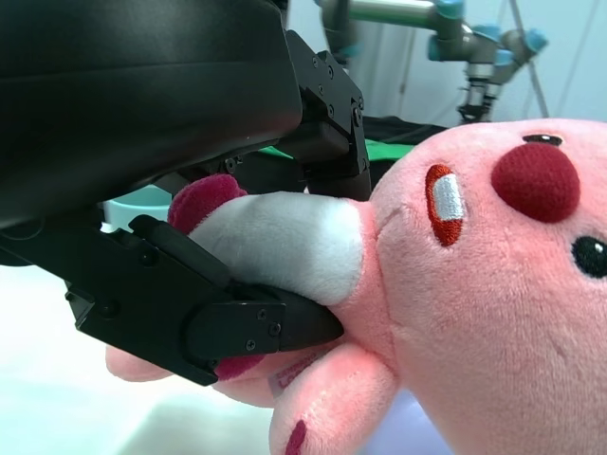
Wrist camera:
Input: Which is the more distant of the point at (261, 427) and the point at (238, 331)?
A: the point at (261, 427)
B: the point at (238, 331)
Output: A
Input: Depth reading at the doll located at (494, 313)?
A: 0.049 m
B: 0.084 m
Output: B
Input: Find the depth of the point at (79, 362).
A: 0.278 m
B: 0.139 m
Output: A
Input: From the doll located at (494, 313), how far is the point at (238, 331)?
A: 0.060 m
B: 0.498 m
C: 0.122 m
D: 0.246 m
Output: A
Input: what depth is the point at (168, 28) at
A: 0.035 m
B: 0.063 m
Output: B
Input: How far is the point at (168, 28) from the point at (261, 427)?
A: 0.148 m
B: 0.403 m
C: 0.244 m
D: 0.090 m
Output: C
